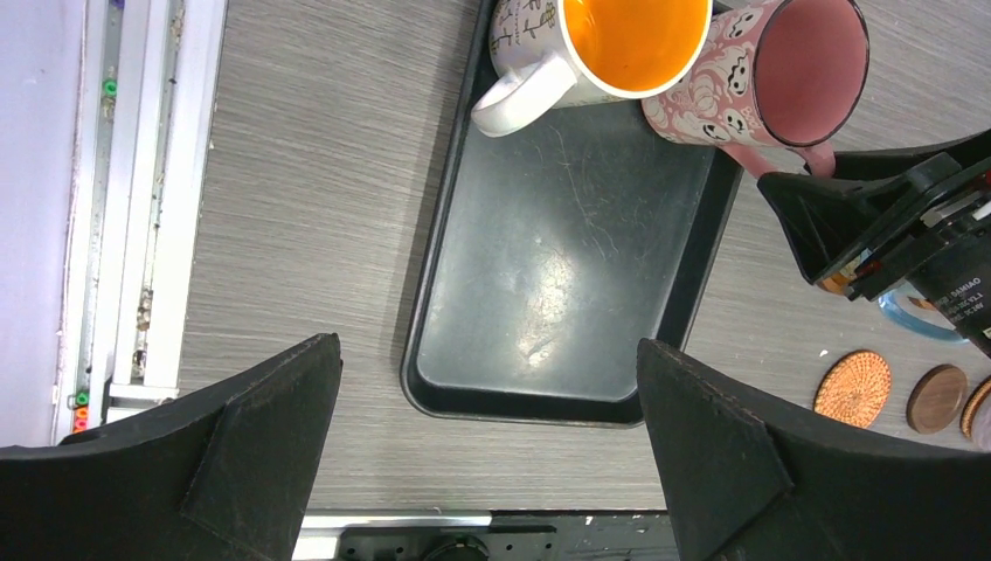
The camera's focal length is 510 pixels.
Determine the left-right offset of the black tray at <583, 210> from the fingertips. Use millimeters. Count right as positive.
+73
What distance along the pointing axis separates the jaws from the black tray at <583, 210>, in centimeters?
22
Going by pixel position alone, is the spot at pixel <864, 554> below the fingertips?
yes
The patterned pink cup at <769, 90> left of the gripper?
no
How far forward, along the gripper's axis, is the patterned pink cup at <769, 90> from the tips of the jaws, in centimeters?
22
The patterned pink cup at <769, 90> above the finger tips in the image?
yes
